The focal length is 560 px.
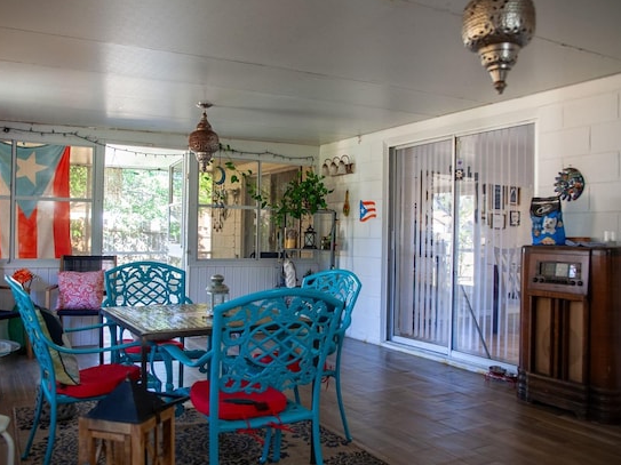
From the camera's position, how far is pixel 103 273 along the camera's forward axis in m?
5.44

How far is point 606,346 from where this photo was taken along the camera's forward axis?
3568 mm

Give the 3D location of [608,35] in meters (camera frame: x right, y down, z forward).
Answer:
(1.66, -1.10, 3.18)

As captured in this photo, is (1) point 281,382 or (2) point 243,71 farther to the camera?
(2) point 243,71

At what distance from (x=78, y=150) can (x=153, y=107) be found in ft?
4.70

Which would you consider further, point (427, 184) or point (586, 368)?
point (427, 184)

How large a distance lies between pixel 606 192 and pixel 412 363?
7.20 feet

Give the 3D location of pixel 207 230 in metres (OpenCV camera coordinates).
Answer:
(-1.20, -0.03, 6.55)

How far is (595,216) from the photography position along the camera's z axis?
4010 millimetres

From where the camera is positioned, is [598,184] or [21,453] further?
[598,184]

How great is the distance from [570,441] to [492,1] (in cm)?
258

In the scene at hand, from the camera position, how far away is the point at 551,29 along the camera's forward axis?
3.08 m

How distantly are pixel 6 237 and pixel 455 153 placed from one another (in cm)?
444

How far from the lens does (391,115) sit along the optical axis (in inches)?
209

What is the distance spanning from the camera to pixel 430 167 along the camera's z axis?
549cm

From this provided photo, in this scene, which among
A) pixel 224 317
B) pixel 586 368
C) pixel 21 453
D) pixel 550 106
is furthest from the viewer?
pixel 550 106

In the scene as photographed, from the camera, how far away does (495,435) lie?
3301 millimetres

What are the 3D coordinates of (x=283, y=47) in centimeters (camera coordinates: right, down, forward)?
(-17, -112, 340)

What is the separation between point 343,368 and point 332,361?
282mm

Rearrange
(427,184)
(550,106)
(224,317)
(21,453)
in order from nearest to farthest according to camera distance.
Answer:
1. (224,317)
2. (21,453)
3. (550,106)
4. (427,184)

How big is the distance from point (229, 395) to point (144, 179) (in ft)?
20.2

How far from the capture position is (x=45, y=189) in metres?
5.72

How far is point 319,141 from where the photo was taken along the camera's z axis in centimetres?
676
